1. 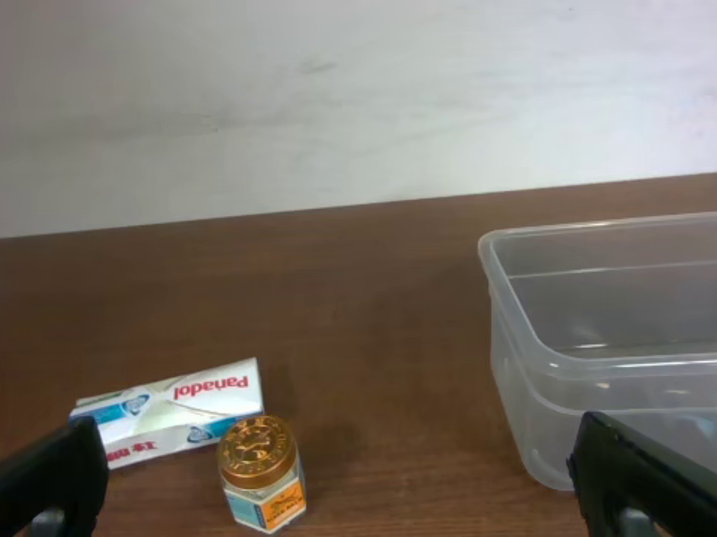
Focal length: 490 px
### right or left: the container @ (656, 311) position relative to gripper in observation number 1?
Right.

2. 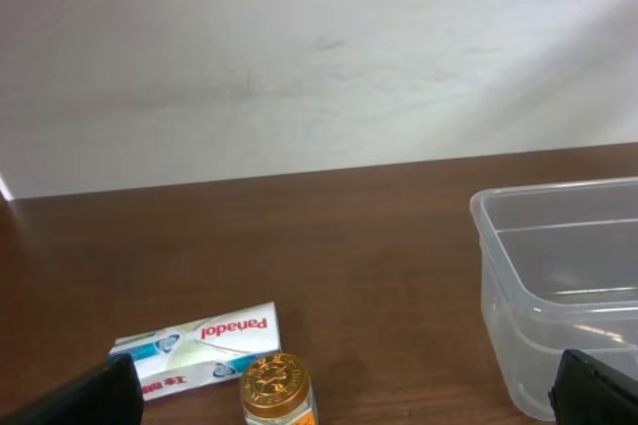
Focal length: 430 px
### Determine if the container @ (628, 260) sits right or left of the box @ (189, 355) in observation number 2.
Right.

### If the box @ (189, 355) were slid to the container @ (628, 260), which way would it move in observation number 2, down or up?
Up.

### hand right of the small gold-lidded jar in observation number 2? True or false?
True.

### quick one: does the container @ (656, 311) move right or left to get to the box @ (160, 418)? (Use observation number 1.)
Left.

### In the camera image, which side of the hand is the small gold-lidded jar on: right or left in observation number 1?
Left.

